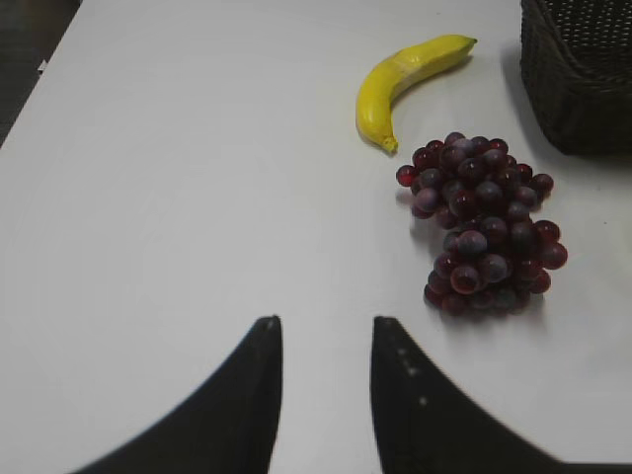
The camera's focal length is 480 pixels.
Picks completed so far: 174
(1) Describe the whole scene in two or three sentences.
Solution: A white tabletop holds a yellow banana and a bunch of dark red grapes, with part of a dark basket at the upper right. Two dark gripper fingers reach in from the bottom of the view. Much of the table's left side is empty.
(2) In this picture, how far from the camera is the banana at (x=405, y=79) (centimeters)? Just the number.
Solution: 47.4
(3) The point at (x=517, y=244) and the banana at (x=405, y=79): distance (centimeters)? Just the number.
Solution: 22.4
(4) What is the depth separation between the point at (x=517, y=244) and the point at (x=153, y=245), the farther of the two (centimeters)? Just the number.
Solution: 8.2
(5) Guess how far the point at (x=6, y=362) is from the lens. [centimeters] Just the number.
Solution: 34.6
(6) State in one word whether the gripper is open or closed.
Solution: Open
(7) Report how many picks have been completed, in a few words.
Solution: 174 picks completed
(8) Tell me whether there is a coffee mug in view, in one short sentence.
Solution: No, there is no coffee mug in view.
